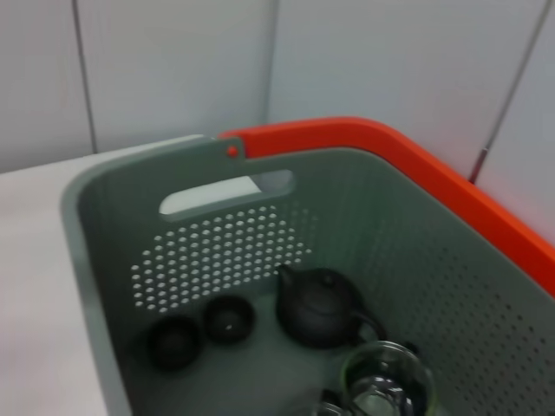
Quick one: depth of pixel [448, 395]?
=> 43.9 cm.
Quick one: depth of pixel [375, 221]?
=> 44.8 cm.
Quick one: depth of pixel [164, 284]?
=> 43.1 cm.
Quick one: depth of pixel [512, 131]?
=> 38.6 cm.
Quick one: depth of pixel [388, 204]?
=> 43.1 cm.
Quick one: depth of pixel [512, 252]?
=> 34.9 cm.
